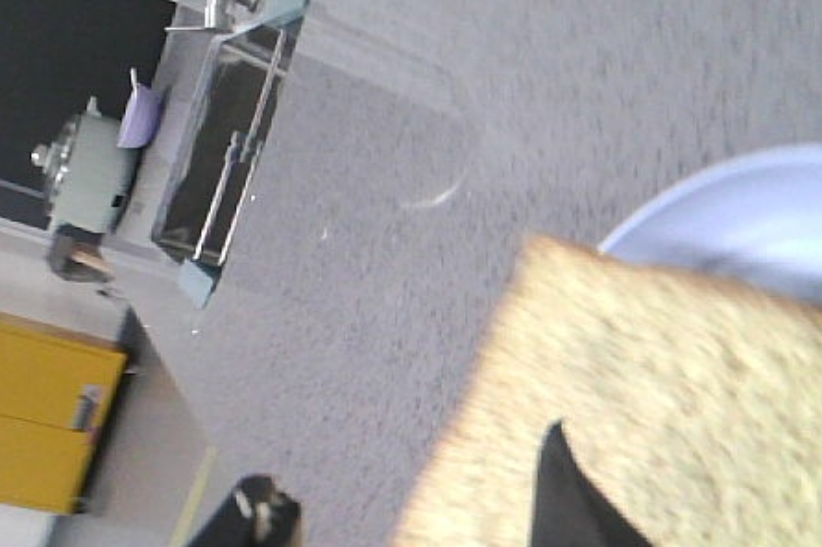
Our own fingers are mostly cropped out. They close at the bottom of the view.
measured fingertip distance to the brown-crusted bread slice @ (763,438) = 13 cm
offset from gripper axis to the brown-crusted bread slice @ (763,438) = 8 cm right, 4 cm down
